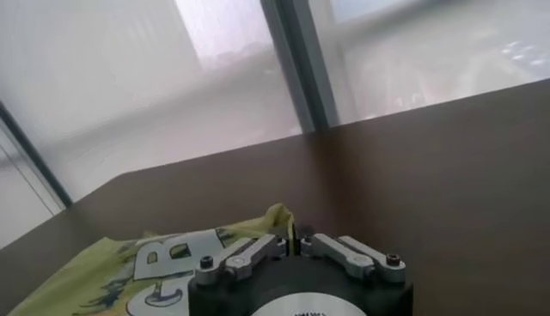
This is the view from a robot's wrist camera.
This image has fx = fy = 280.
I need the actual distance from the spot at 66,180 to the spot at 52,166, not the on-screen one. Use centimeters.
approximately 7.0 cm
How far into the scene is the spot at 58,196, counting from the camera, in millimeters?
approximately 1106 mm
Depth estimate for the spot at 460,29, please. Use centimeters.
approximately 54.9 cm
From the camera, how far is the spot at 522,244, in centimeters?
approximately 17.6 cm
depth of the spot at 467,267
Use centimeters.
approximately 17.4 cm
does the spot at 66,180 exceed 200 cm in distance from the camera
no
